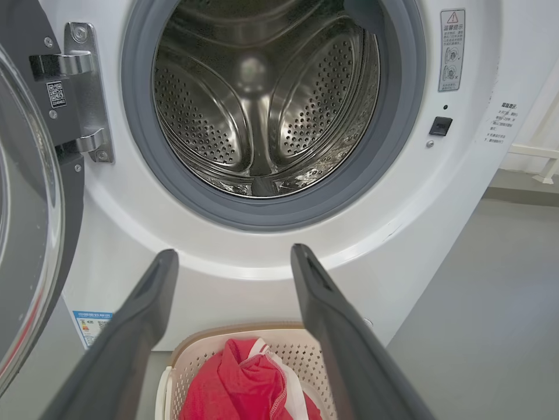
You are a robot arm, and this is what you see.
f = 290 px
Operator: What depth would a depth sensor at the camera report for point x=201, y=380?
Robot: approx. 14.7 in
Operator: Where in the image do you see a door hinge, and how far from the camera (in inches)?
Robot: x=82, y=87, 9.8 in
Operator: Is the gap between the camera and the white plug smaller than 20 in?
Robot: There isn't a white plug in this view.
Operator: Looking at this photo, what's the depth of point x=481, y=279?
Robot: approx. 33.7 in
